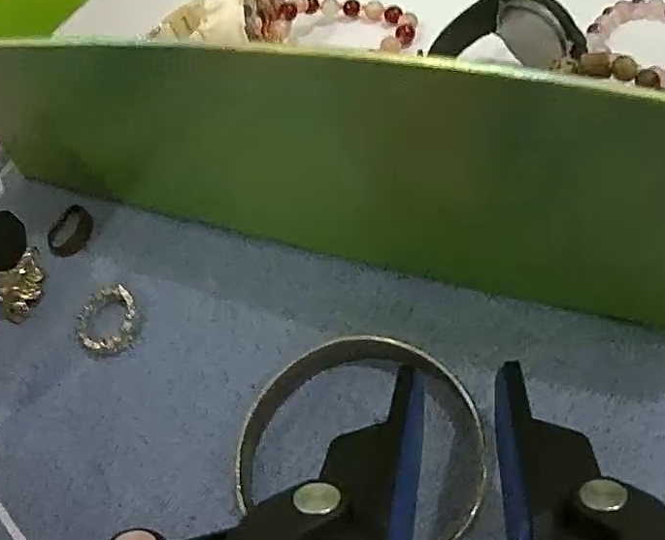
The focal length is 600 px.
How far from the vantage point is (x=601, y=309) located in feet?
0.446

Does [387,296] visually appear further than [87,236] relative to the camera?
No

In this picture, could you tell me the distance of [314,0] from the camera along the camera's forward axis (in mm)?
229

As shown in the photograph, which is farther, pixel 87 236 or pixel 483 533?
pixel 87 236

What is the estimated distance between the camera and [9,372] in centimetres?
17.7

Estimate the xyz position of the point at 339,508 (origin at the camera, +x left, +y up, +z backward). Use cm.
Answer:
(0.0, -3.2, -7.6)

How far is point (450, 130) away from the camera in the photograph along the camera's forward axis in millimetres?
109

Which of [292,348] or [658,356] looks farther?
[292,348]

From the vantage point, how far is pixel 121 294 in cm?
17.8

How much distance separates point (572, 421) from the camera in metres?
0.127

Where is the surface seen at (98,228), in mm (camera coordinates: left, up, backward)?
(85, 14, -204)

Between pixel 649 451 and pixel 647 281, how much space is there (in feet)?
0.130

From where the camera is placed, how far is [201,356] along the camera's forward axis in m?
0.163

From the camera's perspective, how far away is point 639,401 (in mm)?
125

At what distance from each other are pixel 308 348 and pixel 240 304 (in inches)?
1.04

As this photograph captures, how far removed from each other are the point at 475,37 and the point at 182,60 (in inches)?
4.29

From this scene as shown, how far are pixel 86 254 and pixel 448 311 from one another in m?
0.126
